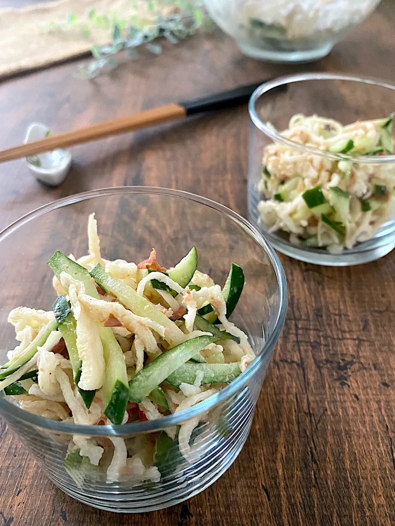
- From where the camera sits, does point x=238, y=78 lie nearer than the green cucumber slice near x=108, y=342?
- Nope
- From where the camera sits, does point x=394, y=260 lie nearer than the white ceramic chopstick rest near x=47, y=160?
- Yep
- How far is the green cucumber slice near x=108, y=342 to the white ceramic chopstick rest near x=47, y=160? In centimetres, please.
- 17.4 centimetres
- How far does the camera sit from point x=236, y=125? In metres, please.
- 0.385 metres
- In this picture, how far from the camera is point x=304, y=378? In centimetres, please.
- 24.6 centimetres
